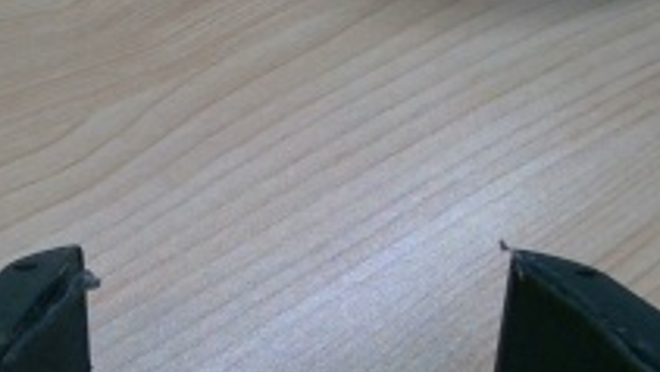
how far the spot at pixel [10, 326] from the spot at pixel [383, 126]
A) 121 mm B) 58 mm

A

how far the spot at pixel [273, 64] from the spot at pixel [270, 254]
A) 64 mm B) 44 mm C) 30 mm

A

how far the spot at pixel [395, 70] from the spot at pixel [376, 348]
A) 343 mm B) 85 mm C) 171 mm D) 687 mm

B

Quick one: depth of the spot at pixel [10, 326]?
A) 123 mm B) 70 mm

B

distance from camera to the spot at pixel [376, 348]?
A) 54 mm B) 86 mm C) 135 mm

C

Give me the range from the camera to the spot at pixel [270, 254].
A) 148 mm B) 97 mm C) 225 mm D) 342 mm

A

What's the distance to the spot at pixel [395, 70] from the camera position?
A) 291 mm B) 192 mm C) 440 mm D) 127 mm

B

